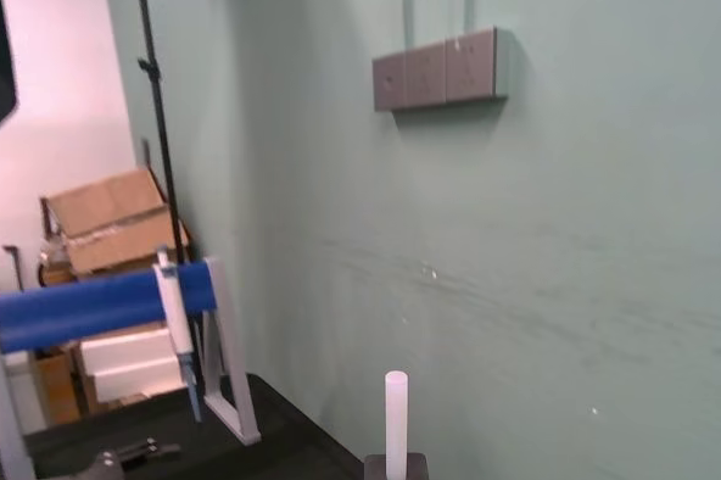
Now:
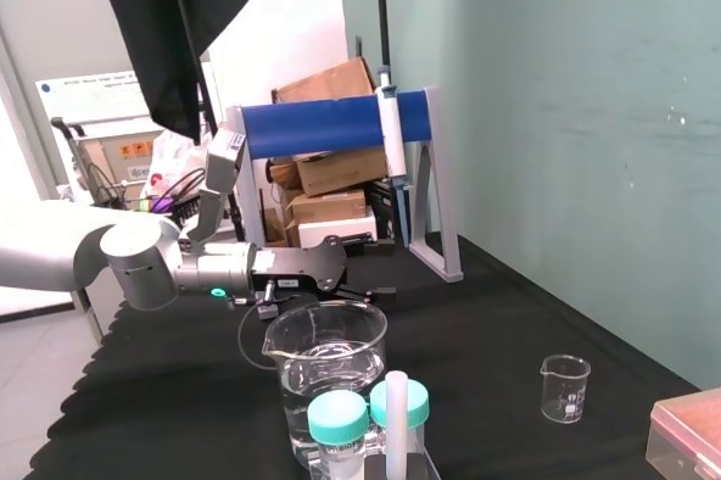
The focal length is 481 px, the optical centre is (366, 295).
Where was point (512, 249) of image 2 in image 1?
[311, 363]
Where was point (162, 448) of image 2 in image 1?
out of view
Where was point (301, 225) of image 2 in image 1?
[84, 344]
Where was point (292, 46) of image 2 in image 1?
[67, 141]
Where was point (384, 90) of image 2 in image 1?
[162, 271]
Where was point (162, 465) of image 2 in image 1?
out of view
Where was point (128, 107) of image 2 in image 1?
out of view
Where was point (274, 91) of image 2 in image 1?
[44, 200]
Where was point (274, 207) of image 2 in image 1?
hidden
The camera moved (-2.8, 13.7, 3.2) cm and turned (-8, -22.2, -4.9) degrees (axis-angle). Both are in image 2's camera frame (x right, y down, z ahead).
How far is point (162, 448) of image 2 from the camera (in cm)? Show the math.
Match in image 1: out of view, so can't triangulate
Depth by eye ≈ 43.6 cm
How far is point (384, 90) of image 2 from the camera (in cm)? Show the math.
Match in image 1: (162, 271)
Lens distortion: small
With the camera's turn undone = (162, 271) rotated by (8, 22.2, 4.9) degrees = (363, 198)
Shift in y = 198 - 90 = 108 px
Pixels from centre = 198 - 295 = -97 px
Depth = (focal length × move down - pixels from centre × move ahead) / shift = (481 × 13.7 - (-97) × 3.2) / 108 = (6589.7 - (-310.4)) / 108 = 6900.1 / 108 = 63.9 cm
